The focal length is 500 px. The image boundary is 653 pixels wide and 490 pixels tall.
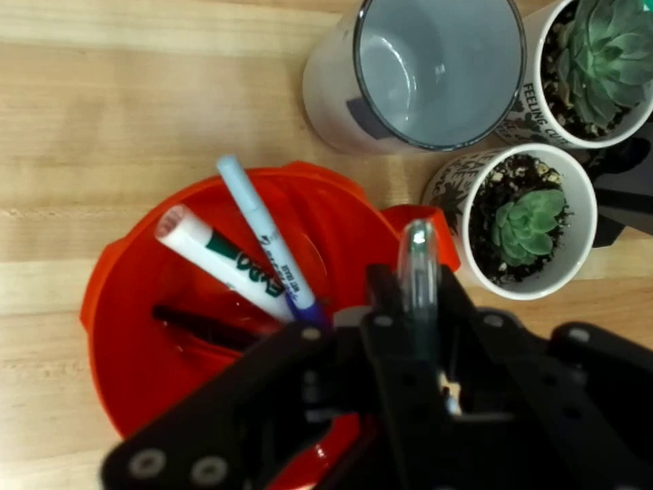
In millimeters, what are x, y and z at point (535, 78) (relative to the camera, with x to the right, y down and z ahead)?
(104, -83, 249)

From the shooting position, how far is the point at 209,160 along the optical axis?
0.268 metres

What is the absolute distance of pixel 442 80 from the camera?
0.666 feet

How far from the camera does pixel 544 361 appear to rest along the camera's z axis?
0.337 ft

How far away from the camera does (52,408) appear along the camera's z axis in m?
0.264

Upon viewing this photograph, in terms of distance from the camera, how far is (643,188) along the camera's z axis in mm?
261

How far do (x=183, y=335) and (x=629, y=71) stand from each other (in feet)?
0.880

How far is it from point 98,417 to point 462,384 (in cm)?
22.0

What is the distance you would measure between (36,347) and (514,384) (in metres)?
0.248

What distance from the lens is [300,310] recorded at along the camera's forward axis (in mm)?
238

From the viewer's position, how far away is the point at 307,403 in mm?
119

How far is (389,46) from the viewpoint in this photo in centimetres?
21.4

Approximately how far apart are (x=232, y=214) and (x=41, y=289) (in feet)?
0.342

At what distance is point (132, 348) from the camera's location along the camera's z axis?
218 mm

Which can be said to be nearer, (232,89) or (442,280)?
(442,280)

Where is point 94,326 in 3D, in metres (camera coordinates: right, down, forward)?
(-0.085, 0.030, 0.181)

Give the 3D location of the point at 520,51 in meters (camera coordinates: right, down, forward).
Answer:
(0.078, -0.079, 0.203)

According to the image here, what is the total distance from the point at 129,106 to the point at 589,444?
246mm

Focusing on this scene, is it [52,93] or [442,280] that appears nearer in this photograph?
[442,280]

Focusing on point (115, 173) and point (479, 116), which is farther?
point (115, 173)

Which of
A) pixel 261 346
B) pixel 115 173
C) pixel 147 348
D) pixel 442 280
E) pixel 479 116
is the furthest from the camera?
pixel 115 173

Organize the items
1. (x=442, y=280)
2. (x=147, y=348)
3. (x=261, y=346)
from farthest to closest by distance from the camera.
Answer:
(x=147, y=348) → (x=442, y=280) → (x=261, y=346)

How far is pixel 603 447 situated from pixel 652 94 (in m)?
0.263
